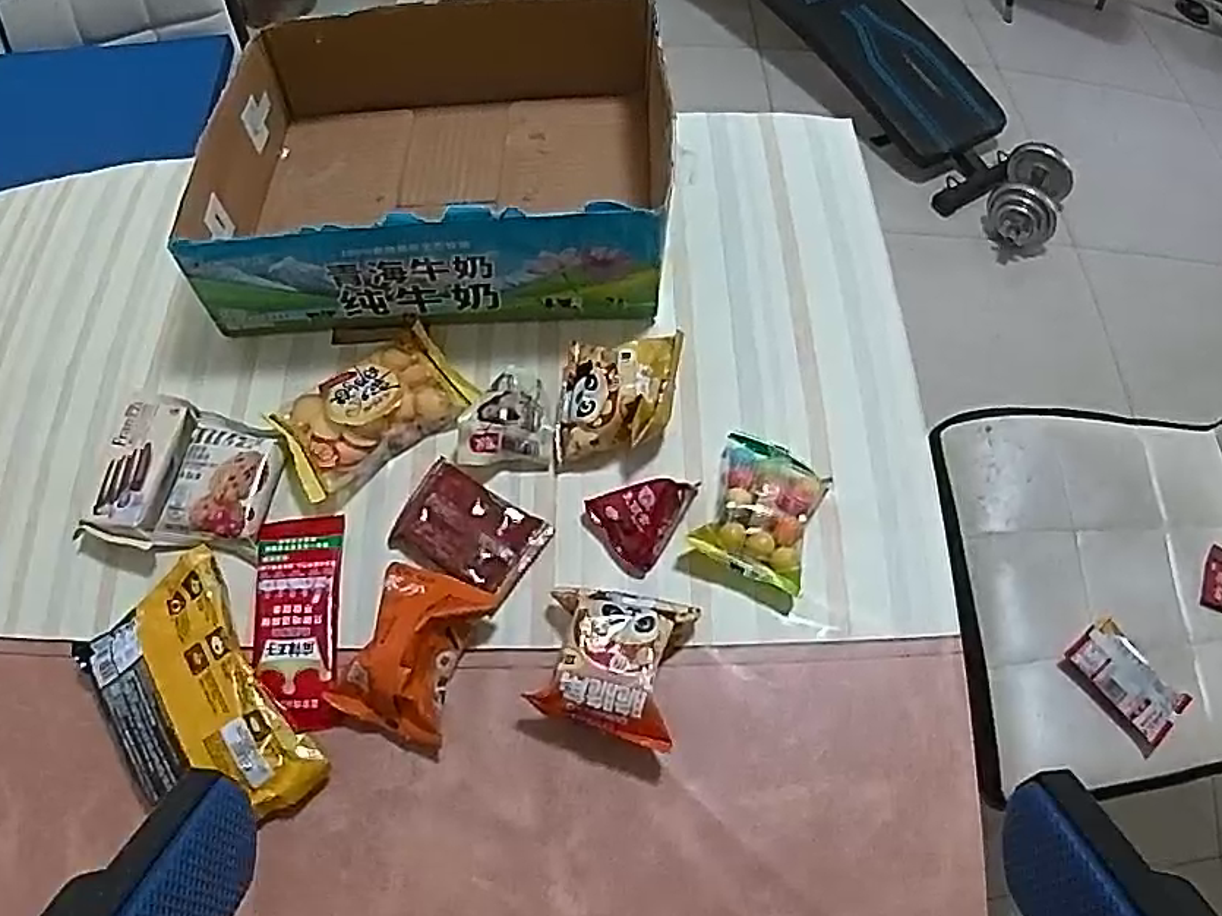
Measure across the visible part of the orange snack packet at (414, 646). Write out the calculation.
True size ≈ 9.6 cm
Edge pixels: (380, 725), (446, 574)
Size in pixels = √((446 − 380)² + (725 − 574)²) = 165 px
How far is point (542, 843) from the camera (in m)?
0.478
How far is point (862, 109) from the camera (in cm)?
171.0
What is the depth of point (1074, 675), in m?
0.791
